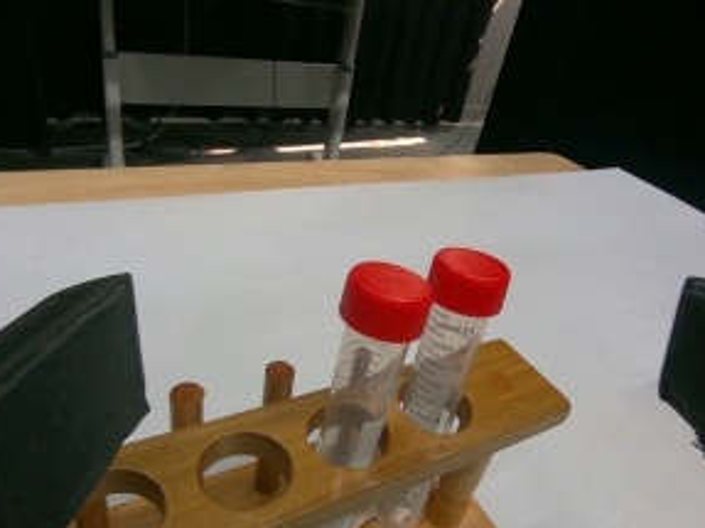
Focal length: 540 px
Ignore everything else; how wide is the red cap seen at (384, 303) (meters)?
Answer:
I'd put it at 0.019 m.
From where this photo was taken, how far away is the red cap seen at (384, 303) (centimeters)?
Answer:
Close to 11.7 cm.
